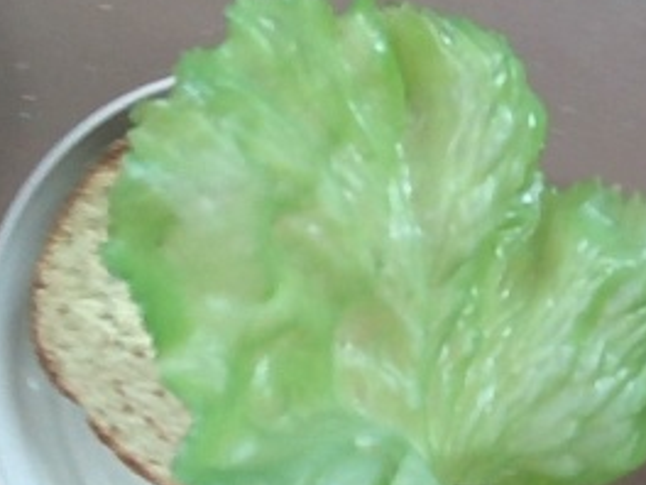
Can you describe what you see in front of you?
I see a large, frilly green lettuce leaf partly covering a slice of bread on a pale plate, with a brownish surface behind.
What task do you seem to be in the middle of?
It looks like a sandwich is being made.
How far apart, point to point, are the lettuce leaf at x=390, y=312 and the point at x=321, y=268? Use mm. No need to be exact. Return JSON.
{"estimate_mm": 12}
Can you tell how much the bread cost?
No, I can't tell its price from the view.
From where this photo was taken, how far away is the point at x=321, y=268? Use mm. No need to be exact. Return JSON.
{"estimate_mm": 143}
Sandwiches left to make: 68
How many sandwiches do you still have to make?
68 sandwiches.
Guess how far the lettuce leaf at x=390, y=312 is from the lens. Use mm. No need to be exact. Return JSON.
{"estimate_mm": 143}
